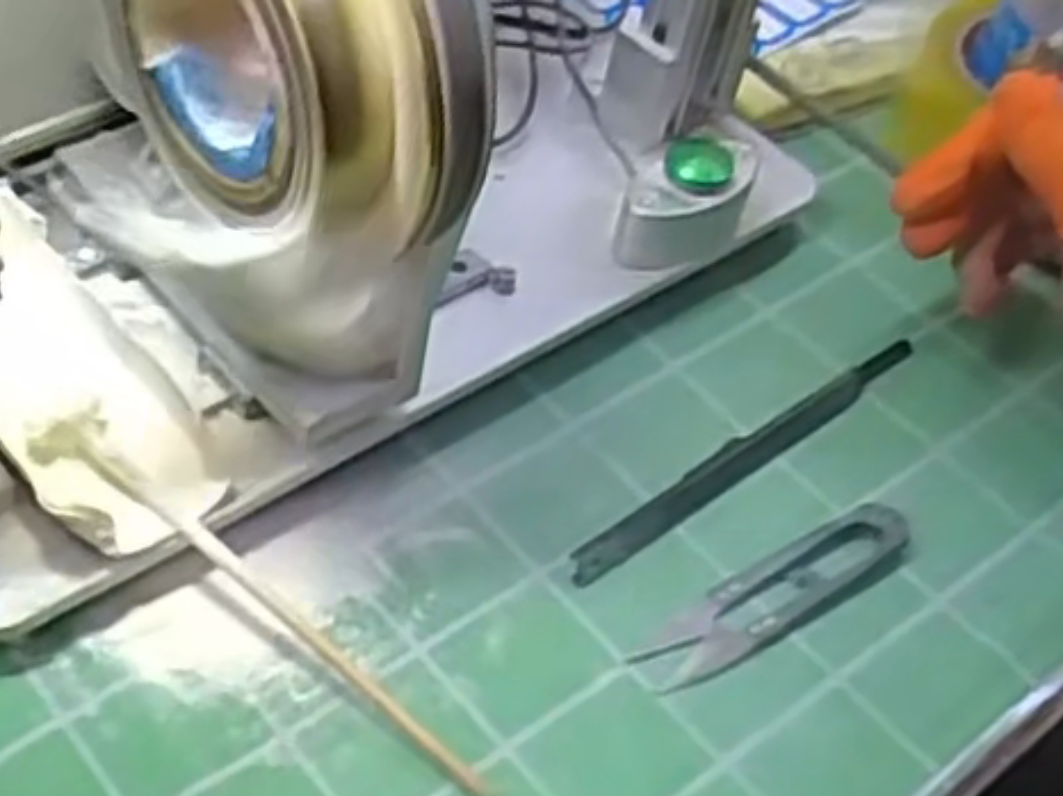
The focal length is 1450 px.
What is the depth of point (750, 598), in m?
0.43
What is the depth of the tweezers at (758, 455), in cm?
47.1
